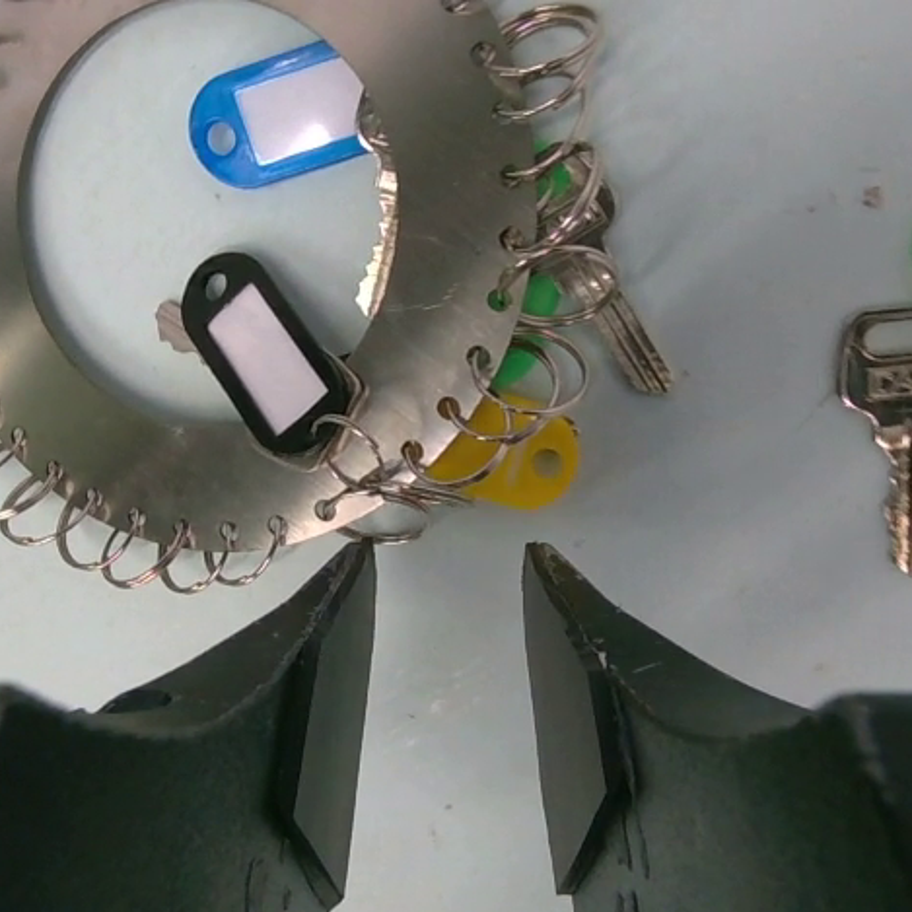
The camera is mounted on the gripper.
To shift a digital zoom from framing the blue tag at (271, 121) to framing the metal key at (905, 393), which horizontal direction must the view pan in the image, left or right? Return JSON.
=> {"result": "right"}
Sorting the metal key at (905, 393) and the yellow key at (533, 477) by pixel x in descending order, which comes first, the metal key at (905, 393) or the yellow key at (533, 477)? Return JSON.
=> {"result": "the metal key"}
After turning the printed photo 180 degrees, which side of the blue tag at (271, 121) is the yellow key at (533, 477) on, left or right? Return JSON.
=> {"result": "left"}
